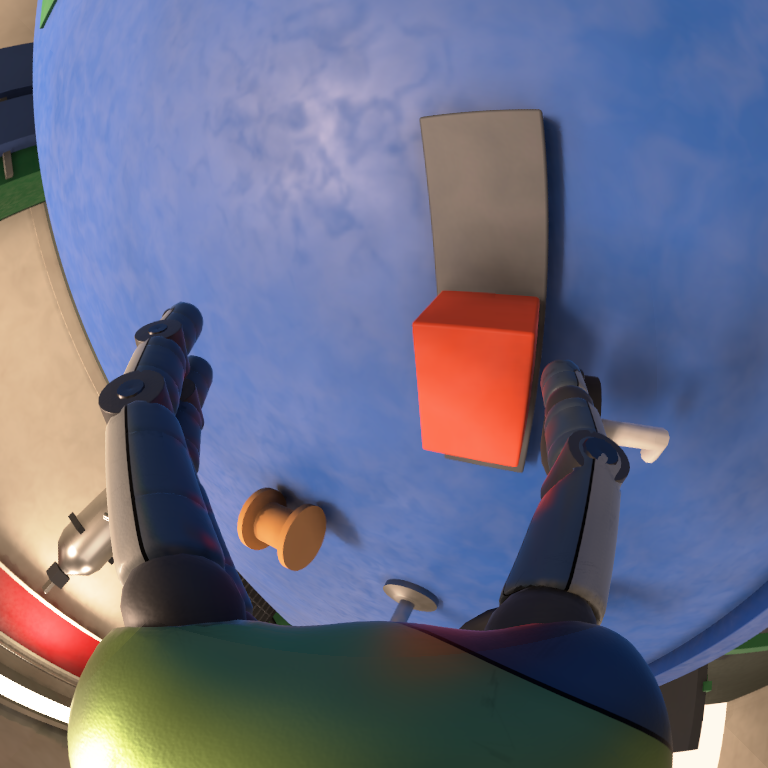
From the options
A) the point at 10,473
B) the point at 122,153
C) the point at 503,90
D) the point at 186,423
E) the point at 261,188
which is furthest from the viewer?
the point at 10,473

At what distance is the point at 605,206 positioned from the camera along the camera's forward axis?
0.508 ft

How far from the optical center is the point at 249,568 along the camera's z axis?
1046 mm

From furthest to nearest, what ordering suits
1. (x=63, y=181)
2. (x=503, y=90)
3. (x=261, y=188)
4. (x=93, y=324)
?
(x=93, y=324), (x=63, y=181), (x=261, y=188), (x=503, y=90)

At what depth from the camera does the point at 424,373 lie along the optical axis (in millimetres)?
187

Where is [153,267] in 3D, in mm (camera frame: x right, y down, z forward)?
(-300, -152, 367)

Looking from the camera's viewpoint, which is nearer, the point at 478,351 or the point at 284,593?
the point at 478,351

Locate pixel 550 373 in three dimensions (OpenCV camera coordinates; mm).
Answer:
(64, -4, 123)

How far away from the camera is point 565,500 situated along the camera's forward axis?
6.7 centimetres

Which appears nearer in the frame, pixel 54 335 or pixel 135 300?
pixel 135 300

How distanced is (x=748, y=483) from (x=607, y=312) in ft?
0.748

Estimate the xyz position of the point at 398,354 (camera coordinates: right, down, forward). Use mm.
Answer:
(12, -24, 279)

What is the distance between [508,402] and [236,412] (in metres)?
0.385

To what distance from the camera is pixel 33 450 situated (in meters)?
2.624

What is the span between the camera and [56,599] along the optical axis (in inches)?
102.80

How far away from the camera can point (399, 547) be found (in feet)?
1.502

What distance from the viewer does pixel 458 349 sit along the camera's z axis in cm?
17.0

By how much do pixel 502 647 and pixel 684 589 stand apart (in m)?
0.498

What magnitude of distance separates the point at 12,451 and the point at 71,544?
177.3 centimetres

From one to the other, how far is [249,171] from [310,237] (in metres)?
0.085

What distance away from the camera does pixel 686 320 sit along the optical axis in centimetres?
16.1

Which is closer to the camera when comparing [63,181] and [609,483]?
[609,483]

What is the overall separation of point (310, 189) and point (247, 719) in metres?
0.278
